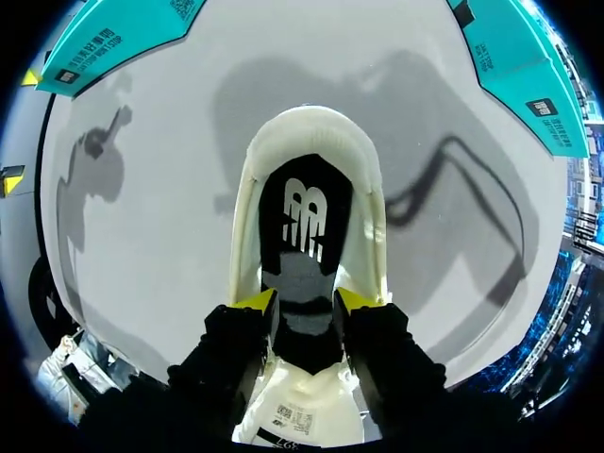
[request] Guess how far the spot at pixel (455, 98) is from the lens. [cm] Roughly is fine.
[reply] The spot at pixel (455, 98) is at a depth of 16 centimetres.
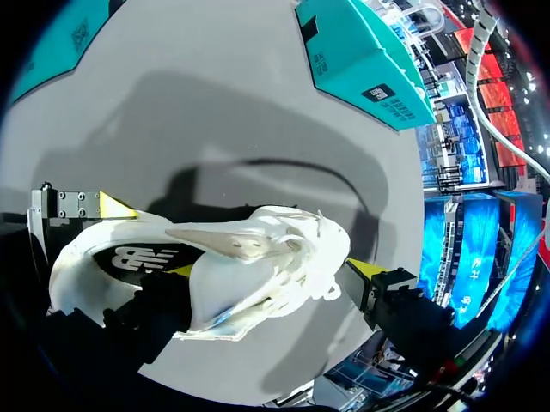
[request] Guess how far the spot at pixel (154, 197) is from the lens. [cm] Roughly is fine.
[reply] The spot at pixel (154, 197) is at a depth of 15 centimetres.
